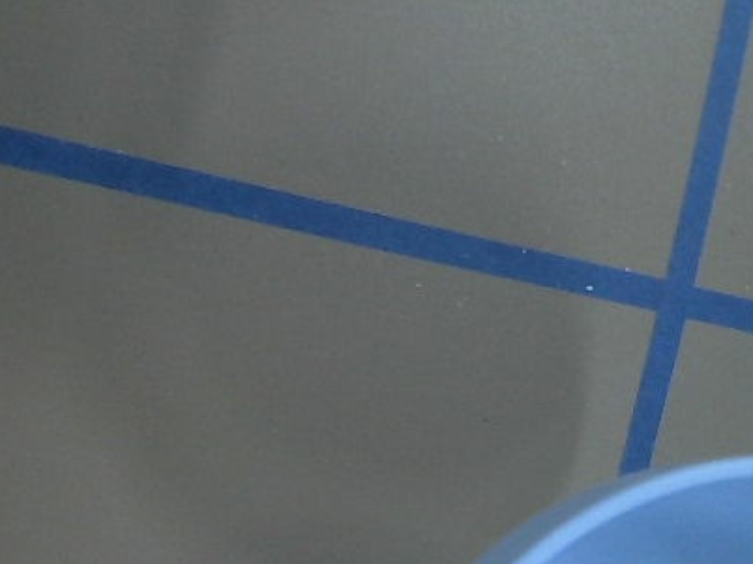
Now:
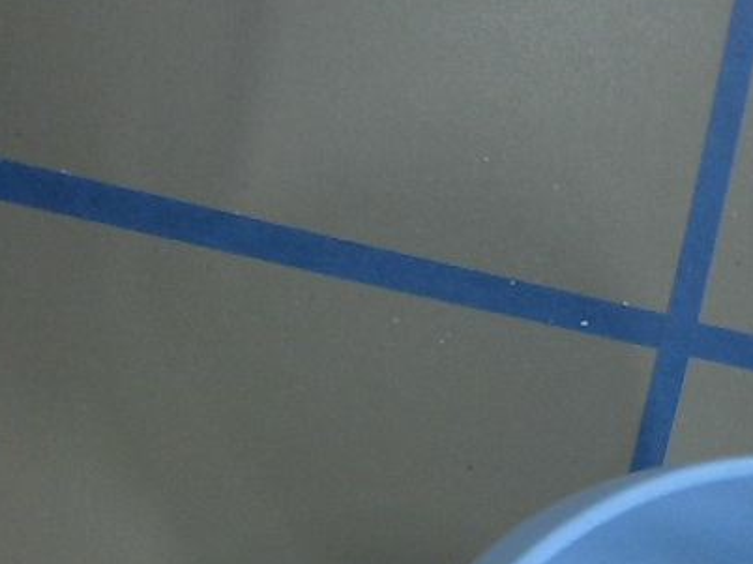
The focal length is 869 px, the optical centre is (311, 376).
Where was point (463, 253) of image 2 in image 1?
[478, 224]
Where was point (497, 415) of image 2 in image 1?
[509, 372]
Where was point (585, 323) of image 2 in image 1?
[590, 288]
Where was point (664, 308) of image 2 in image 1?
[662, 273]
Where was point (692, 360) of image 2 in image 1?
[689, 322]
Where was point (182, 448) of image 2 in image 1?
[224, 402]
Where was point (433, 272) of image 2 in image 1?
[451, 241]
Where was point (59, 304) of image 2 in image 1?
[113, 271]
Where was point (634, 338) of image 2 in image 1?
[635, 301]
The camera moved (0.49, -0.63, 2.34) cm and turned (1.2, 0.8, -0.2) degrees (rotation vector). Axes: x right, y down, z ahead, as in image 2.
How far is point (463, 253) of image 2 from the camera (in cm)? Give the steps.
Match in image 1: (478, 224)
Lens distortion: small
Without the rotation = (478, 224) rotated by (-1.2, -0.8, 0.2) degrees = (465, 244)
Shift in y = 244 - 253 = -9 px, too small to triangulate
Depth ~ 23.0 cm
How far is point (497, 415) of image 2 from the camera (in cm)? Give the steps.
Match in image 1: (509, 372)
Lens distortion: small
Without the rotation = (509, 372) rotated by (-1.2, -0.8, 0.2) degrees = (496, 391)
Shift in y = 391 - 415 = -24 px
Pixels from centre = 391 - 376 = 15 px
Depth = (focal length * move down - pixels from centre * move ahead) / shift = (869 * (-0.63) - 15 * 2.34) / (-24) = (-547.47 - 35.1) / (-24) = -582.57 / (-24) = 24.3 cm
